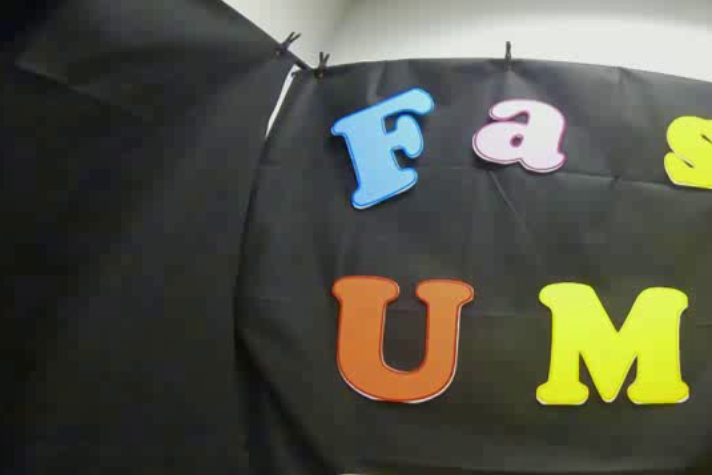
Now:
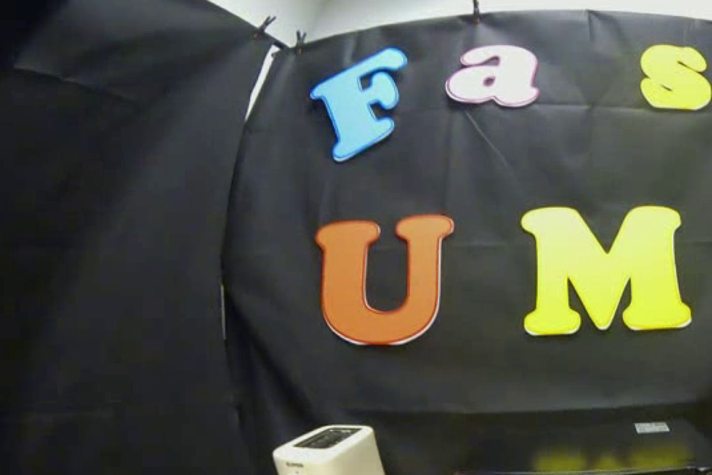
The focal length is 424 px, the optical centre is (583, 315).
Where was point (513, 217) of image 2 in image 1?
[531, 289]
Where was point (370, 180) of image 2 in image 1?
[390, 232]
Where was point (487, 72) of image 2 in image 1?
[515, 130]
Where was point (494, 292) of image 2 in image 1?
[509, 360]
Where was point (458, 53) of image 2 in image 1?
[487, 104]
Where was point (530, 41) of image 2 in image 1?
[559, 99]
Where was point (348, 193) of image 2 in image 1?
[366, 243]
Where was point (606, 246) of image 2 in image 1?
[617, 325]
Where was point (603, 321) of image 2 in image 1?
[609, 394]
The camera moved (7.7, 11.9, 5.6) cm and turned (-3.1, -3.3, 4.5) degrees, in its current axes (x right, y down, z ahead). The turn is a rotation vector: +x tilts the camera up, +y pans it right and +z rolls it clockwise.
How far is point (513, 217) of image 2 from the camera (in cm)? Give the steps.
Same point in image 1: (531, 289)
Lens distortion: too large to triangulate
Estimated depth ≈ 83.0 cm
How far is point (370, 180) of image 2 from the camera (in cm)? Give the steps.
Same point in image 1: (390, 232)
Lens distortion: too large to triangulate
Estimated depth ≈ 79.4 cm
